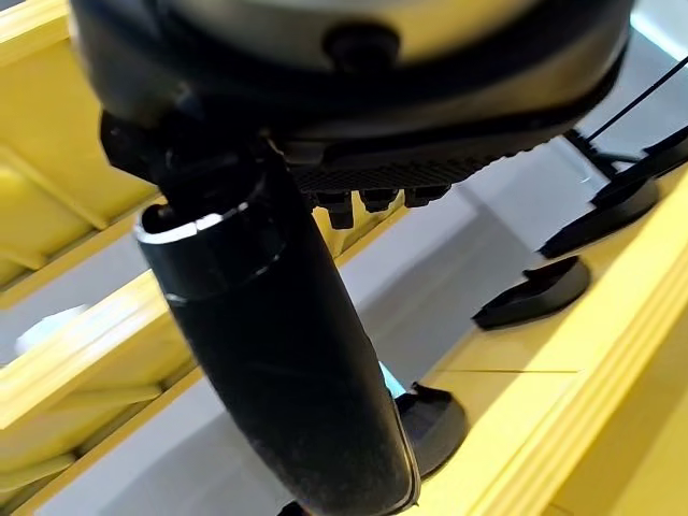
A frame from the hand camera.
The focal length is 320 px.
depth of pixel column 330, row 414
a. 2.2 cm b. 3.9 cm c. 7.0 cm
c
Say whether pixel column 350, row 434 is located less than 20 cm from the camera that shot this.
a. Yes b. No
a
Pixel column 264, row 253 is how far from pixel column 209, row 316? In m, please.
0.016 m.
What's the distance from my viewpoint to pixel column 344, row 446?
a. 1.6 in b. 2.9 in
b
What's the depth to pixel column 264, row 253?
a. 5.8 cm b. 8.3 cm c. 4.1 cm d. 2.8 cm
a
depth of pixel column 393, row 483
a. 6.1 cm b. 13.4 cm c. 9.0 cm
c
